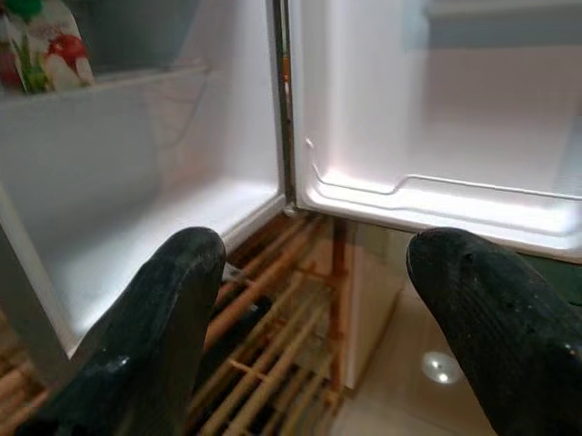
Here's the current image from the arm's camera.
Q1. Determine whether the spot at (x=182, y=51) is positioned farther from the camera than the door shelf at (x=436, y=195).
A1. yes

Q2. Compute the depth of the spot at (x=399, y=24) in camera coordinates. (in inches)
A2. 14.4 inches

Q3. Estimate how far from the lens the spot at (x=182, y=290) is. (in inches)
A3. 2.7 inches

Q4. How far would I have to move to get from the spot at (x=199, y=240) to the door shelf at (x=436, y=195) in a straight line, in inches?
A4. 14.7 inches

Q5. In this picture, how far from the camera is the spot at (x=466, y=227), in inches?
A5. 14.6 inches

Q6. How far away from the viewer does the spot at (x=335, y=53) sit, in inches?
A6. 16.1 inches

